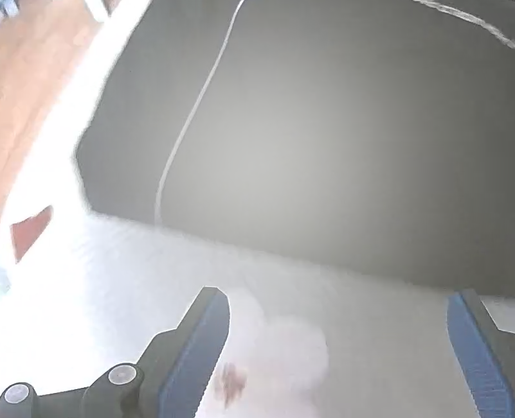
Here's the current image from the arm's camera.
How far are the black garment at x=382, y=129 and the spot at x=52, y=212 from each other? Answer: about 292 mm
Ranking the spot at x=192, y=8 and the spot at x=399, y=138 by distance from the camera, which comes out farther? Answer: the spot at x=192, y=8
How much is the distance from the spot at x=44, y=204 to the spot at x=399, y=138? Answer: about 315 mm
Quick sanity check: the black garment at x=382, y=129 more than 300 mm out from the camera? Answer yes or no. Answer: no
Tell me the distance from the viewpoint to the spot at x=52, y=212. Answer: about 334 mm
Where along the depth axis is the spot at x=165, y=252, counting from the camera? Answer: about 312 mm
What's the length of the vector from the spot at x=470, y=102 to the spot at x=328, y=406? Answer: about 253 mm
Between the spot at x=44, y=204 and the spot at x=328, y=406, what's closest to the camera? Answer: the spot at x=328, y=406
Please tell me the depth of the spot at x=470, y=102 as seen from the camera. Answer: about 256 mm
